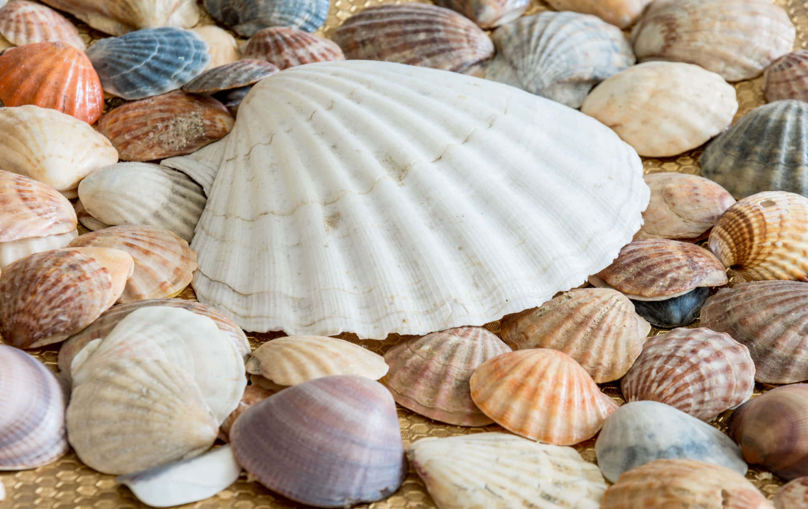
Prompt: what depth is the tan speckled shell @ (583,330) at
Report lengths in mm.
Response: Roughly 250 millimeters from the viewpoint.

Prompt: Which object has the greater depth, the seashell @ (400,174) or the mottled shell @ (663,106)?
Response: Looks like the mottled shell.

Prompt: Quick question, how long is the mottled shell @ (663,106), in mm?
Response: close to 46 millimeters

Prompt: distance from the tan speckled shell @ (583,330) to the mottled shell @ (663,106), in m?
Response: Just about 0.087 meters.

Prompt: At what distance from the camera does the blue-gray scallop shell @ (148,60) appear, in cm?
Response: It's roughly 29.8 centimeters from the lens.

